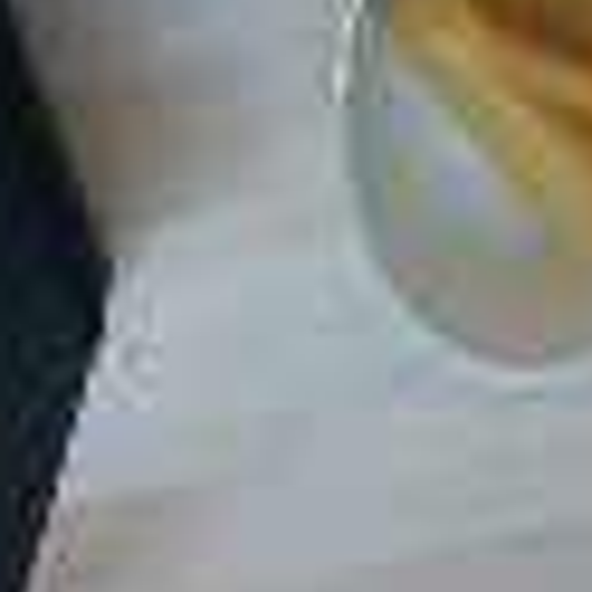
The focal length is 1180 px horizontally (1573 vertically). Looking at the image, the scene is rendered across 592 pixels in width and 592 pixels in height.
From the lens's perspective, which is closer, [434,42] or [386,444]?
[434,42]

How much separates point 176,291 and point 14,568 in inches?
4.09

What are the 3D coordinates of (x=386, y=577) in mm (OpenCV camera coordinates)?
(32, 75, 418)

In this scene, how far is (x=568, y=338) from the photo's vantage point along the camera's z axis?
321 millimetres

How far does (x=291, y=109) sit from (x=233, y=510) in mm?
116

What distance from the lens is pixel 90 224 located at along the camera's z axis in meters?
0.36

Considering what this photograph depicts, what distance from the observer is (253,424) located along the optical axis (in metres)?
0.40

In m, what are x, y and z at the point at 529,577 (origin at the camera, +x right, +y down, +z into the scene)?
(0.083, 0.075, 0.415)

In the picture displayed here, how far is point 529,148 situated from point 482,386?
9.8 cm

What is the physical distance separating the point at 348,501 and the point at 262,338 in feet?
0.19

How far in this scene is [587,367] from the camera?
0.32 metres

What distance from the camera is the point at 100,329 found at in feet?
1.19

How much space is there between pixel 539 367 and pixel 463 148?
0.05 metres

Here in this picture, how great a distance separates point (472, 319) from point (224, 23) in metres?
0.10

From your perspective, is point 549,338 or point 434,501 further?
point 434,501

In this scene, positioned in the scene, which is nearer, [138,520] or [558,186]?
[558,186]

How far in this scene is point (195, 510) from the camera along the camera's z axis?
1.347 feet

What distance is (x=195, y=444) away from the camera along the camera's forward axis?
399mm

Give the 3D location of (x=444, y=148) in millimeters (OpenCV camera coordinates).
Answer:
(43, -32, 337)

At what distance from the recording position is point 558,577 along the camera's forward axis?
0.41 meters

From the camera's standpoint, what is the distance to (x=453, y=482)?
40.1 cm
